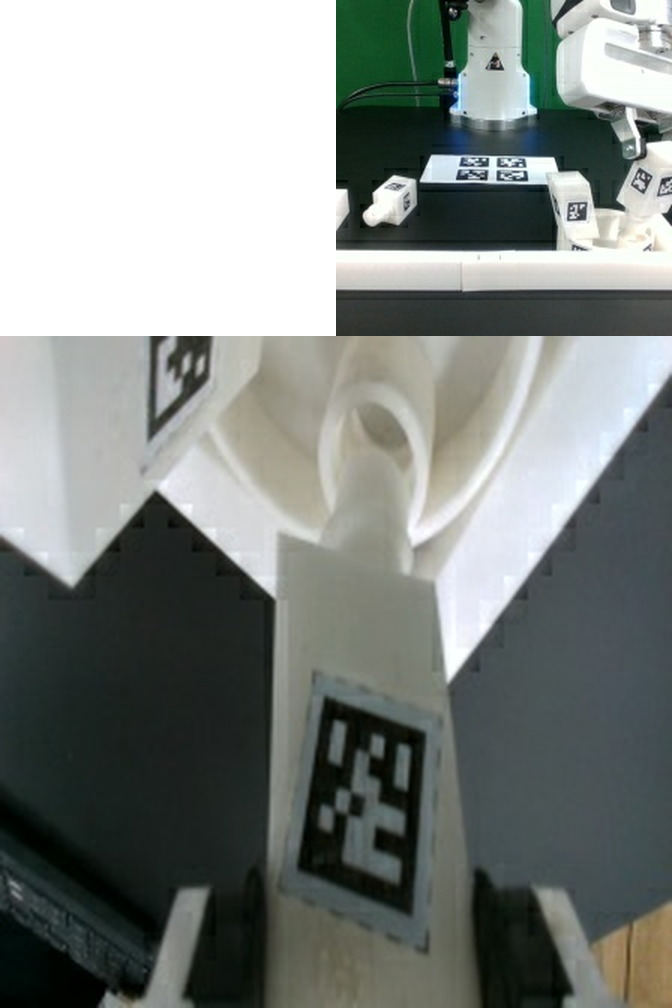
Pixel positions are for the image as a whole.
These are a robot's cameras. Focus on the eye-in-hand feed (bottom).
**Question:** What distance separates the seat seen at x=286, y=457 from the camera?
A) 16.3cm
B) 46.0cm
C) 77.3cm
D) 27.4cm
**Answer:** A

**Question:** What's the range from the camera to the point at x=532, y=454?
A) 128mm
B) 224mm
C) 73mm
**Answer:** A

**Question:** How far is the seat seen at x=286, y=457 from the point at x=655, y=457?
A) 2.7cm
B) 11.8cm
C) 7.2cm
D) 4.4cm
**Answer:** B

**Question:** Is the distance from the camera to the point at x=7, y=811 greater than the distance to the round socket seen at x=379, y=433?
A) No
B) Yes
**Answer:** B

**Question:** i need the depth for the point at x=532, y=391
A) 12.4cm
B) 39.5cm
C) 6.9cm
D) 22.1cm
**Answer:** A

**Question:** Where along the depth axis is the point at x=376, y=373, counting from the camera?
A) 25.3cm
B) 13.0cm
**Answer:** B

